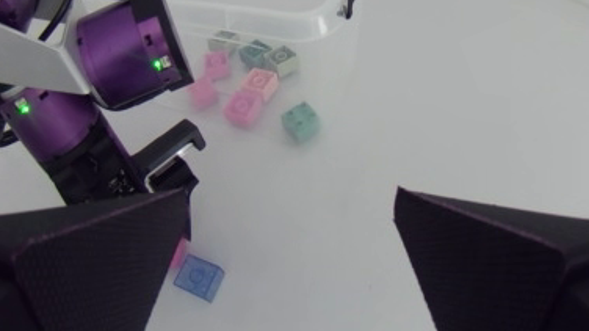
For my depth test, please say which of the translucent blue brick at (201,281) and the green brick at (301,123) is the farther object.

The green brick

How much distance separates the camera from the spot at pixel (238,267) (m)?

0.308 metres

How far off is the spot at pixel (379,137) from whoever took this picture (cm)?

36.9 centimetres

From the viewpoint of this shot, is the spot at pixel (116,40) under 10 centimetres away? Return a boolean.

False

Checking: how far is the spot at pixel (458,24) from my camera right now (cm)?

46.4 centimetres

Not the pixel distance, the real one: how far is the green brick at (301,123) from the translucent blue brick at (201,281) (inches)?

7.1 inches

